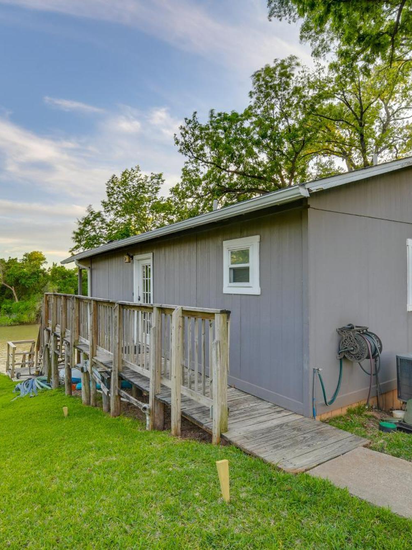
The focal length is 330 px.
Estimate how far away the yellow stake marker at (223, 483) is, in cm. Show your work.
Edge pixels: (221, 459), (228, 502)
True span parallel to the image plane: about 30.8 cm
Apparent span = sqrt((228 - 221)^2 + (502 - 459)^2) = 44 px
Distance from the camera = focal length * true span / apparent span = 330 * 30.8 / 44 = 231.0 cm
